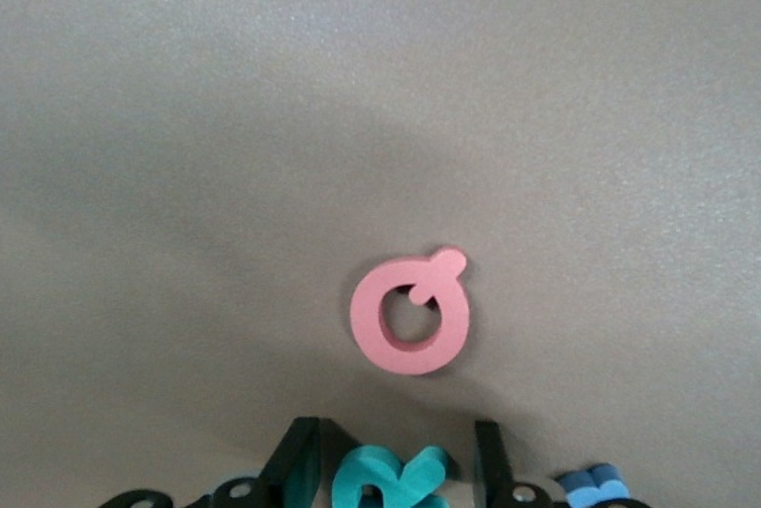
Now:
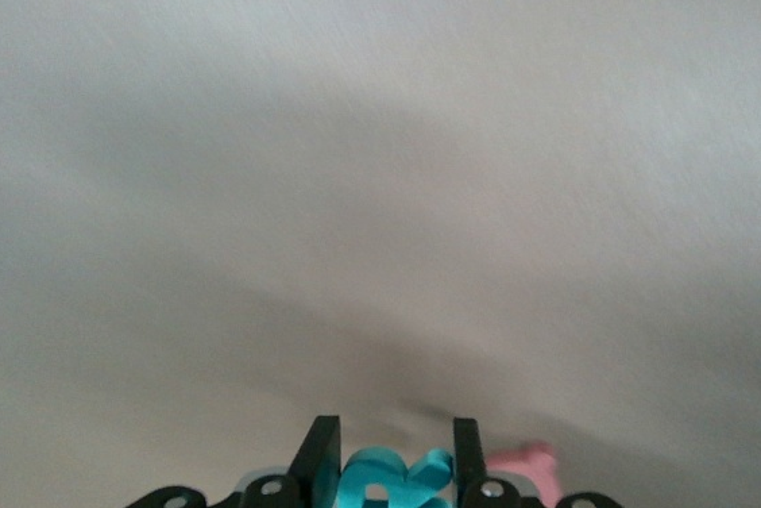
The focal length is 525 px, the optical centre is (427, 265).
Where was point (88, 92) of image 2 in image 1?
out of view
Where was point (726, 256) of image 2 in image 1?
out of view
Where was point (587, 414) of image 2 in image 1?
[516, 208]
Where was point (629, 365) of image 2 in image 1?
[577, 141]
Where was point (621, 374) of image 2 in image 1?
[565, 154]
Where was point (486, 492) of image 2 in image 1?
on the gripper
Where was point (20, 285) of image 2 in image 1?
out of view
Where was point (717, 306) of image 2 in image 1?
[697, 64]
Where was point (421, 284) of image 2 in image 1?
[313, 1]
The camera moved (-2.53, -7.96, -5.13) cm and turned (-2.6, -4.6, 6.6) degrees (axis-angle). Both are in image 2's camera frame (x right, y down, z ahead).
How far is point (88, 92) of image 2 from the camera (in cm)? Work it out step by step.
Match in image 1: out of view, so can't triangulate
Depth by eye ≈ 19.0 cm
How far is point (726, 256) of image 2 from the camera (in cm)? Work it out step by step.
Match in image 1: out of view, so can't triangulate
Depth by eye ≈ 17.3 cm
